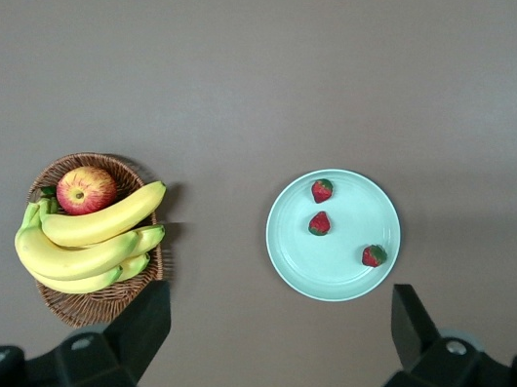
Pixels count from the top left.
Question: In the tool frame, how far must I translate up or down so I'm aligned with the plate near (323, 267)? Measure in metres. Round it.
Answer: The TCP, moving up or down in the gripper's frame to center on the plate near (323, 267), needs to go 0.14 metres down.

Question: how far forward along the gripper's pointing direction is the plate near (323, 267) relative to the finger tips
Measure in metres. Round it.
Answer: Looks like 0.41 metres.

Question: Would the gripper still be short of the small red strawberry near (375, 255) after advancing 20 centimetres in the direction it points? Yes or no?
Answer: Yes.

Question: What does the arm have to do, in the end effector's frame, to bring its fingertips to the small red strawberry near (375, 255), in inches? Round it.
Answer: Move 4 inches to the right, 4 inches down and 15 inches forward.

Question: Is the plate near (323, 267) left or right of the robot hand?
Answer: Easy: right.

